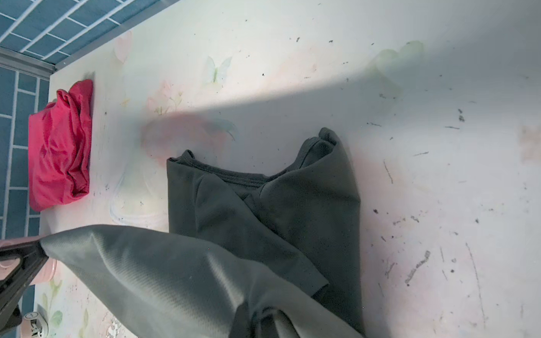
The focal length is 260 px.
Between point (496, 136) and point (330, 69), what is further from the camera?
point (330, 69)

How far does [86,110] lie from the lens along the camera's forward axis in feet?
1.46

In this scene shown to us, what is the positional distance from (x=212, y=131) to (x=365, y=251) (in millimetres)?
202

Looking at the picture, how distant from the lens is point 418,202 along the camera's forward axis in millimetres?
202

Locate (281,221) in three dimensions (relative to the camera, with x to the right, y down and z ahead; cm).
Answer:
(0.9, 4.5, 23.3)

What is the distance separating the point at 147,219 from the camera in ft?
1.17

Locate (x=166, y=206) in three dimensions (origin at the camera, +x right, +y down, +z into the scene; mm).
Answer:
(-141, 48, 339)

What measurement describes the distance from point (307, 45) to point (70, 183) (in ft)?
1.47

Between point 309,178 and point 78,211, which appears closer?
point 309,178

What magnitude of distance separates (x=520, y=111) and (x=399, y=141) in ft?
0.23

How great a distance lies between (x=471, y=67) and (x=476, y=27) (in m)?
0.03

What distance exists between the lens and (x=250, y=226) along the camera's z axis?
0.24m

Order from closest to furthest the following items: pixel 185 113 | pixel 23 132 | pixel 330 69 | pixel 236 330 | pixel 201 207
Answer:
pixel 236 330 → pixel 330 69 → pixel 201 207 → pixel 185 113 → pixel 23 132

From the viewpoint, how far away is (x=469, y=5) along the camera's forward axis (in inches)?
7.76

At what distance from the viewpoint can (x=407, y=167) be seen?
8.17 inches

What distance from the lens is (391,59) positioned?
0.22m

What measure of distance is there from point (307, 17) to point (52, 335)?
2.255 feet

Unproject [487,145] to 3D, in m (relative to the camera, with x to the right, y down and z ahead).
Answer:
(0.145, -0.015, 0.187)

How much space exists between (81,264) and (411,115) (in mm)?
270

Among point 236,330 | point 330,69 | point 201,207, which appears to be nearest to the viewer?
point 236,330

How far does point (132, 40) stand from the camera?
0.41m

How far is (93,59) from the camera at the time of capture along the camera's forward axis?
18.43 inches

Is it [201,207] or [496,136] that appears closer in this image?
[496,136]
